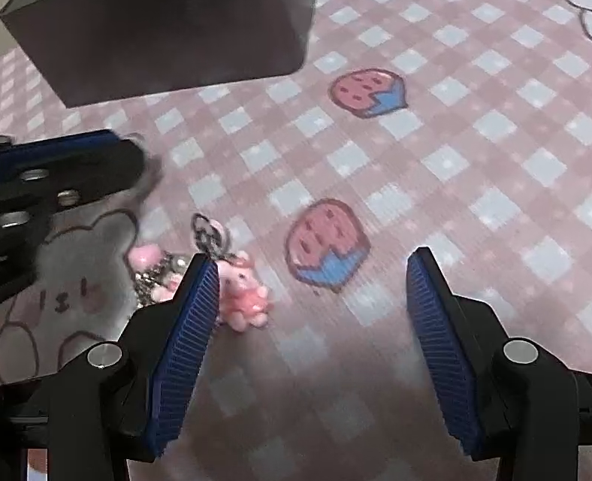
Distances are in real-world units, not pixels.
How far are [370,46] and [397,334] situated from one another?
126 millimetres

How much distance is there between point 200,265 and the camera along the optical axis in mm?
118

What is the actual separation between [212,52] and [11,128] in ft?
0.496

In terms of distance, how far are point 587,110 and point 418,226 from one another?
80mm

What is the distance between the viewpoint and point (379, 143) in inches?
6.38

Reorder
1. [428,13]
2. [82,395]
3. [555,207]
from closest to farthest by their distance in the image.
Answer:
[82,395] < [555,207] < [428,13]

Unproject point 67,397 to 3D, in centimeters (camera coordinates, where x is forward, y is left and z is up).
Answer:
(7.0, 3.8, -2.8)

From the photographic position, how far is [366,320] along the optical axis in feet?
0.438

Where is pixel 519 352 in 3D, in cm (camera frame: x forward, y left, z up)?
(7.8, -4.1, -2.2)

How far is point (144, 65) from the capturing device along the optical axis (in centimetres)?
19.8

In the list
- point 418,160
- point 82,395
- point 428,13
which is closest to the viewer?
point 82,395

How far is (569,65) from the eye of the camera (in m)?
0.154

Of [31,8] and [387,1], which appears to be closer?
[31,8]

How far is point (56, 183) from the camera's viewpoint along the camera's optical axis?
5.10 inches

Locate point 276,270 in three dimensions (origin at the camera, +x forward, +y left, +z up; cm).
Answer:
(15.0, 0.6, -1.0)

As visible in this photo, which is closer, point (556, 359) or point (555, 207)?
point (556, 359)

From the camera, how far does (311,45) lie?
0.200 m

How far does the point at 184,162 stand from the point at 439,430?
0.137 meters

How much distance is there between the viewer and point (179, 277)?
15.1 cm

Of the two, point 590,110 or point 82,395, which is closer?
point 82,395

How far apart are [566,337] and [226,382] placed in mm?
98

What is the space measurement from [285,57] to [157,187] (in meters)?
0.077

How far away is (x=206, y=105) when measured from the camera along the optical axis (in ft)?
0.651
